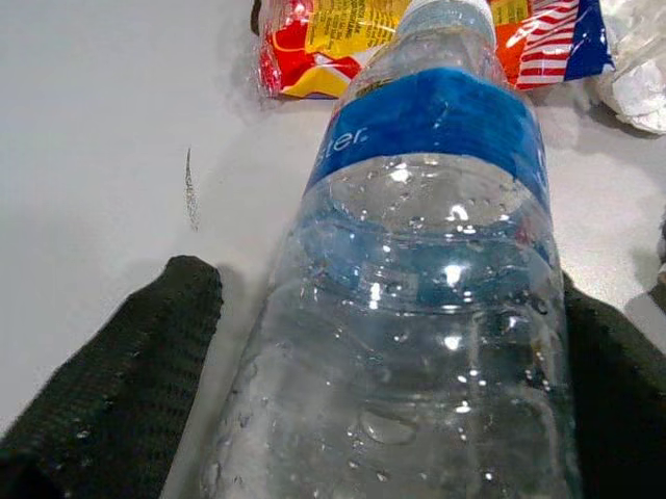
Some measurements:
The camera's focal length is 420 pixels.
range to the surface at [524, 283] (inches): 3
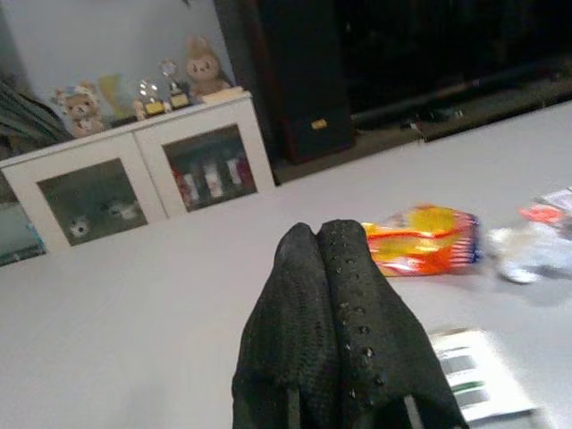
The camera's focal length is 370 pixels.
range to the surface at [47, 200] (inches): 42
